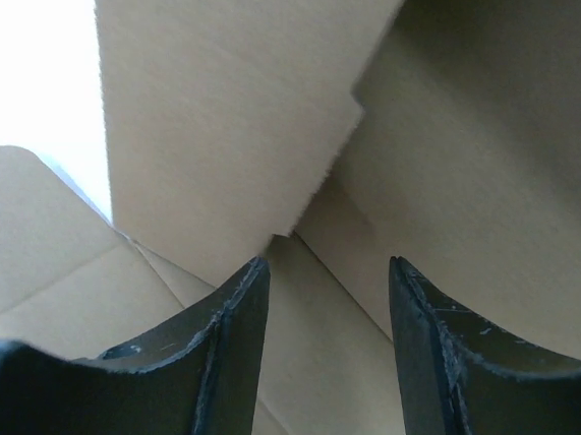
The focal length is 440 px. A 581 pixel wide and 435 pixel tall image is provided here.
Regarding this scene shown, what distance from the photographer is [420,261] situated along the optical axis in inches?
6.35

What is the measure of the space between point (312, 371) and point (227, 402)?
9.9 cm

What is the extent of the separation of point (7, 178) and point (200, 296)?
0.094 meters

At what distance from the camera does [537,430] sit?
46 millimetres

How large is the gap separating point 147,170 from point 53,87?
104mm

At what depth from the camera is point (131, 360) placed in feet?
0.222

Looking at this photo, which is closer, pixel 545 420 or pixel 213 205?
pixel 545 420

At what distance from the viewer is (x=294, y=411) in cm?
17.4

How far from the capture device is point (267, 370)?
0.179 meters

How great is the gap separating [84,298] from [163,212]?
4.8 centimetres

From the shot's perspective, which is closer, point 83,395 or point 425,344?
point 83,395

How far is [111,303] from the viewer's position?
178 millimetres

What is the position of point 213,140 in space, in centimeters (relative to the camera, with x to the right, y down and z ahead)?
(-2.1, -2.1, 12.3)

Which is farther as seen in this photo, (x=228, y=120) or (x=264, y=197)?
(x=264, y=197)

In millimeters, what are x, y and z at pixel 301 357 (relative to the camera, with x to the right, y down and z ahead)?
(5, 58, 184)

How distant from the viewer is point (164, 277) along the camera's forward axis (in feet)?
0.613

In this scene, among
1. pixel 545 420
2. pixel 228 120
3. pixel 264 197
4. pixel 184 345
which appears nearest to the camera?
pixel 545 420

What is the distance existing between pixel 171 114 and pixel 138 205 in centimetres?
5.8

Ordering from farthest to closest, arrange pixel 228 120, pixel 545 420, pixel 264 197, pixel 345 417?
pixel 345 417 > pixel 264 197 > pixel 228 120 > pixel 545 420

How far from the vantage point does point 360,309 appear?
0.199 m

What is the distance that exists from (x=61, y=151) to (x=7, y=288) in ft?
0.206

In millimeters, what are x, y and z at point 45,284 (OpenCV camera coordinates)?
(-93, 25, 176)

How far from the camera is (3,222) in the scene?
0.600ft
